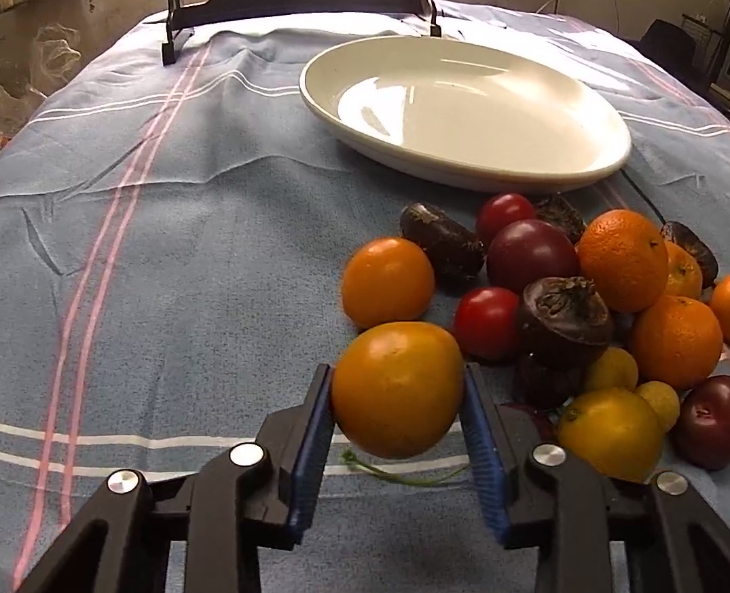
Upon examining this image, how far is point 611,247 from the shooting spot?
0.142 metres

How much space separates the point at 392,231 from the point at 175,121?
0.687ft

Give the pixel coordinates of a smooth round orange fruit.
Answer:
[396, 389]

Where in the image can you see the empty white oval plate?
[538, 171]

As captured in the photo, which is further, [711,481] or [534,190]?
[534,190]

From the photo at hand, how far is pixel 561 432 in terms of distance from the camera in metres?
0.122

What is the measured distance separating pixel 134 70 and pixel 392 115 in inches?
12.56

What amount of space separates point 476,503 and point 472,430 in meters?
0.047

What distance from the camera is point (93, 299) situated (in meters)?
0.175

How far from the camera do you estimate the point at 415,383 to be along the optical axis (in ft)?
0.322

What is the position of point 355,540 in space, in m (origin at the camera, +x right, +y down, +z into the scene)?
(-0.004, 0.076, 0.114)

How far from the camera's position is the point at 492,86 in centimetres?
34.7

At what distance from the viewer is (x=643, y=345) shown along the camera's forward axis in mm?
144

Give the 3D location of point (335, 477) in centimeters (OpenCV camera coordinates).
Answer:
(-1.0, 6.0, 13.0)

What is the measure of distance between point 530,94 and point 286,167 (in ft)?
0.844

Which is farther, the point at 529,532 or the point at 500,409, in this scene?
the point at 500,409

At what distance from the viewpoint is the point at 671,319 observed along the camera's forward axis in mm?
137

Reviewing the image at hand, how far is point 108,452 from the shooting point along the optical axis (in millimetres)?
128

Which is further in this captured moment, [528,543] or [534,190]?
[534,190]
